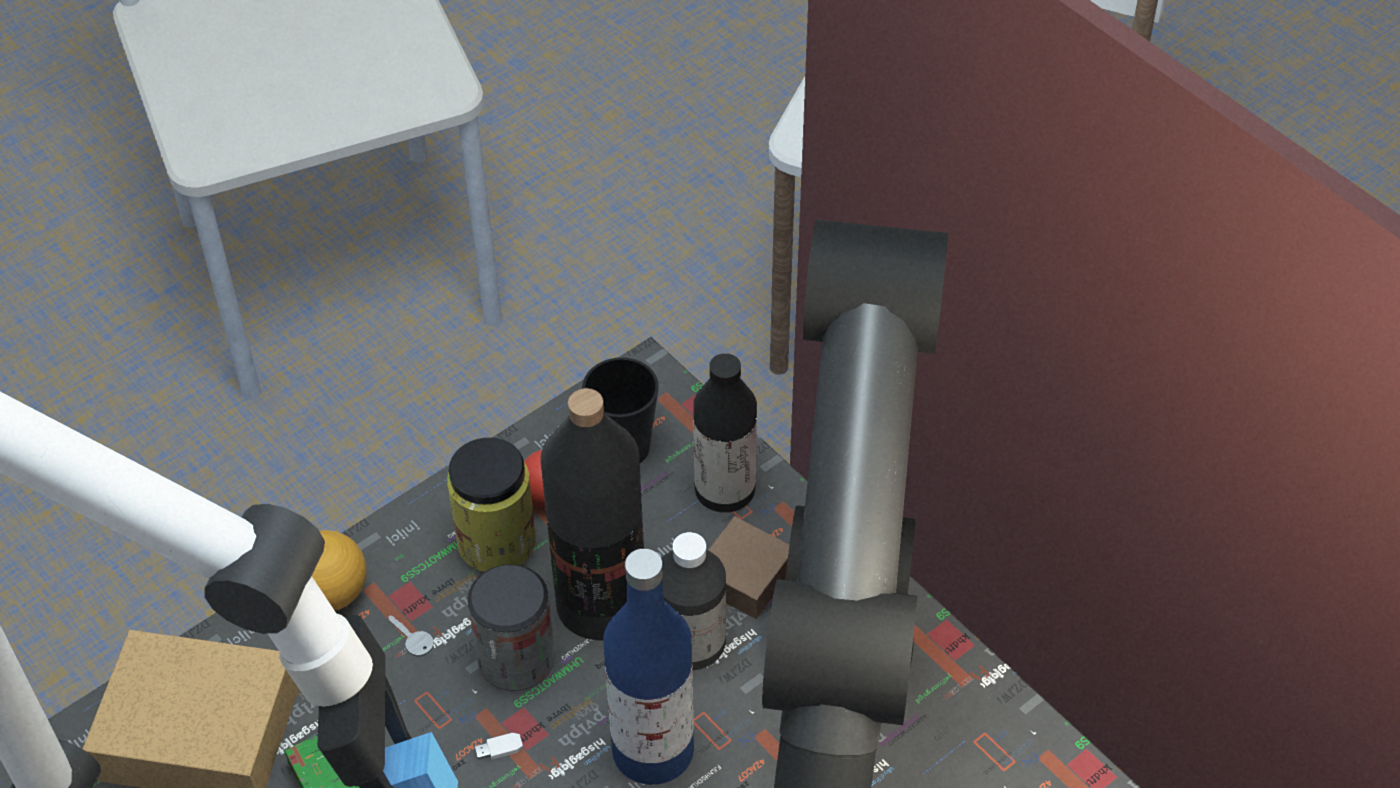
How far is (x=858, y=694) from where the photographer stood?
1623 mm

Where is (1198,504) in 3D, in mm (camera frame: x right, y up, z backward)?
(476, -105, -2070)

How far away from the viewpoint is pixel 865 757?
1652 mm

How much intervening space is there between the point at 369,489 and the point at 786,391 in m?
0.63

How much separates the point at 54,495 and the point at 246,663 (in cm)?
65.8

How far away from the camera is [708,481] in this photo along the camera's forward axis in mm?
2141

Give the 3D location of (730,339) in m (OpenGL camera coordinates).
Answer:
(0.046, 0.083, -3.299)

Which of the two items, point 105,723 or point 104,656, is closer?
point 105,723

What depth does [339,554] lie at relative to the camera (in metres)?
2.06

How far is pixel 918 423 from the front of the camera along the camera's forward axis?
242.5 centimetres

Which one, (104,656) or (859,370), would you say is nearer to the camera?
(859,370)

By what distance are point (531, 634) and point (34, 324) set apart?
1638 millimetres

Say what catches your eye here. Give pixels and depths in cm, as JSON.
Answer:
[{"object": "bottle", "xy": [725, 438], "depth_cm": 208.0}, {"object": "USB stick", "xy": [500, 746], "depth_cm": 200.1}]

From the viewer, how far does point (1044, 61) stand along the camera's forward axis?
190.2 centimetres

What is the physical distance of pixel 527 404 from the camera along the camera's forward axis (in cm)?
322.3

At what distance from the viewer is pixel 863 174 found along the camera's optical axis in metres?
2.24

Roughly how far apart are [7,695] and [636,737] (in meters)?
0.56
